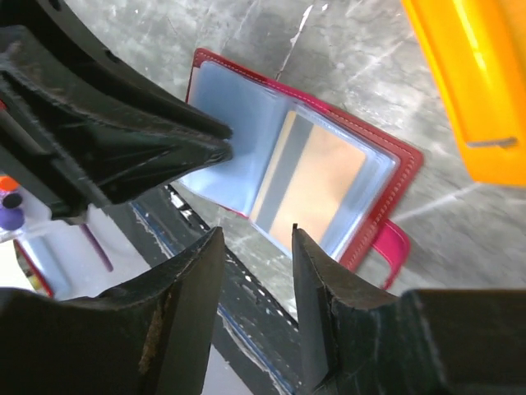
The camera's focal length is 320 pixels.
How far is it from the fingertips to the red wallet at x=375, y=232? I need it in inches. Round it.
Approx. 3 inches
